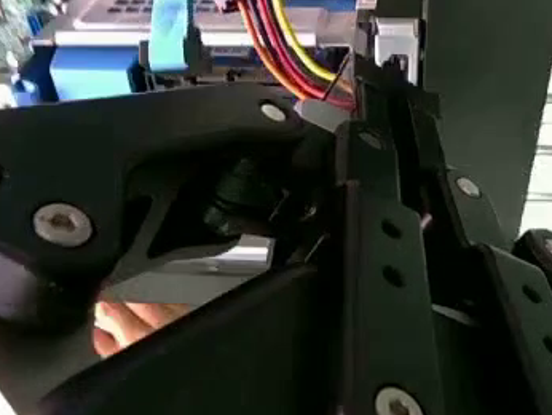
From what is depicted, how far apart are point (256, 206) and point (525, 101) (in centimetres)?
10.3

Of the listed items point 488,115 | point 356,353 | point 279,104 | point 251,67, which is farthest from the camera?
point 251,67

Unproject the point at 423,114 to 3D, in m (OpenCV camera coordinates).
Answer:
(0.037, -0.023, 0.153)

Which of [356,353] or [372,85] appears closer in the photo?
[356,353]

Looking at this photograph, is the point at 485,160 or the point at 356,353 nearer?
the point at 356,353

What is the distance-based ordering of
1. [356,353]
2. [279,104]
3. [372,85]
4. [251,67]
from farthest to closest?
[251,67], [372,85], [279,104], [356,353]

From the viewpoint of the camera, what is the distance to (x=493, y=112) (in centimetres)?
18.0

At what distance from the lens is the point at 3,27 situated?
376 millimetres

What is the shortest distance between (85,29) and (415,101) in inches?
4.89

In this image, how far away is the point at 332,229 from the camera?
0.094 m

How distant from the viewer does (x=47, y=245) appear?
0.070m

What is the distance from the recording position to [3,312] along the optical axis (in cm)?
7.1

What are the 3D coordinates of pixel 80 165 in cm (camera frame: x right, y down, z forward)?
(-2.4, -0.6, 8.2)

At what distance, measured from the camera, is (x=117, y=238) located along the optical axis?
7.5 cm

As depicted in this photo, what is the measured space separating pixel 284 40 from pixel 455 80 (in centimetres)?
5.4

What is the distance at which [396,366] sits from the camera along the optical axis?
0.229ft

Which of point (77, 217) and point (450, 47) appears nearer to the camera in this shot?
point (77, 217)

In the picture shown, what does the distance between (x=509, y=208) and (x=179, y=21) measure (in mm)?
125

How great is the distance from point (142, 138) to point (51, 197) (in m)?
0.019

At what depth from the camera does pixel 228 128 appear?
10.4cm

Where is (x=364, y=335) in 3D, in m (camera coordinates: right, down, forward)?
(0.010, 0.014, 0.071)

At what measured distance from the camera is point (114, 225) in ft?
0.252
